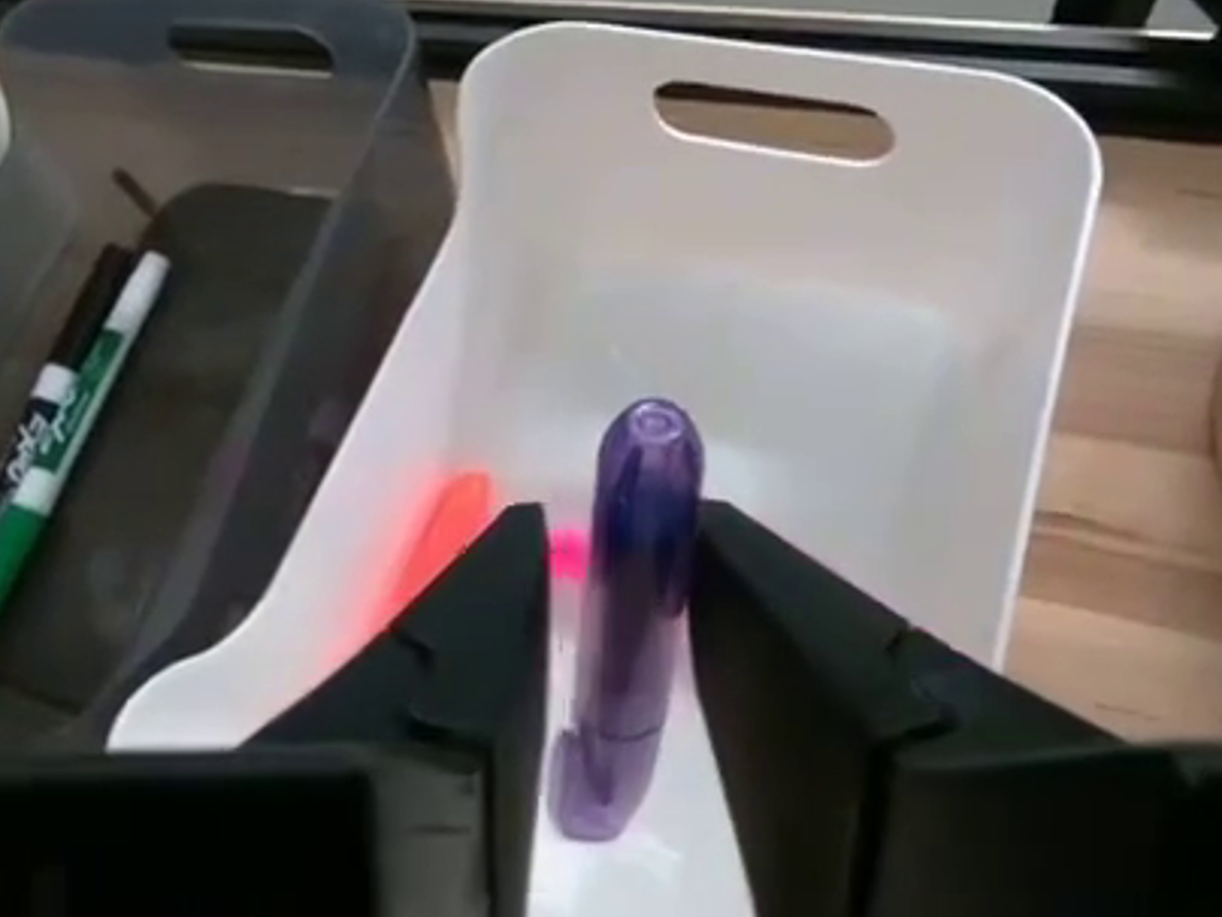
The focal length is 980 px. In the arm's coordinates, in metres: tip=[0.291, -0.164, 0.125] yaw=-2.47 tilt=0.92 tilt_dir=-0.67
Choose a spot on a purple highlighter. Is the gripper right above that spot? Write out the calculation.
Purple highlighter: pixel (606, 749)
Where the gripper would land: (626, 538)
Gap right in the image ≈ -0.007 m
Gap up in the image ≈ -0.019 m
Image right, in the arm's axes = (cos(yaw), sin(yaw)) = (cos(-2.47), sin(-2.47)) = (-0.783, -0.622)
Image up, in the arm's axes = (-sin(yaw), cos(yaw)) = (0.622, -0.783)
Move = gap right × image right + gap up × image up = -0.007 × (-0.783, -0.622) + (-0.019) × (0.622, -0.783) = (-0.006, 0.019) m
Goal = tip + move = (0.291, -0.164) + (-0.006, 0.019) = (0.285, -0.145) m
Distance to move = √((-0.006)² + 0.019²) = 0.01992 m
Lined up (within 0.02 m)? 0.01992 < 0.02, so yes
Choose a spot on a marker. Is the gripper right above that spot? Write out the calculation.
Marker: pixel (34, 503)
Where the gripper would land: (626, 538)
Gap right in the image ≈ -0.195 m
Gap up in the image ≈ 0.072 m
Image right, in the arm's axes = (cos(yaw), sin(yaw)) = (cos(-2.47), sin(-2.47)) = (-0.783, -0.622)
Image up, in the arm's axes = (-sin(yaw), cos(yaw)) = (0.622, -0.783)
Move = gap right × image right + gap up × image up = -0.195 × (-0.783, -0.622) + 0.072 × (0.622, -0.783) = (0.197, 0.065) m
Goal = tip + move = (0.291, -0.164) + (0.197, 0.065) = (0.488, -0.099) m
Distance to move = √(0.197² + 0.065²) = 0.207 m
Lined up (within 0.02 m)? 0.207 ≥ 0.02, so no
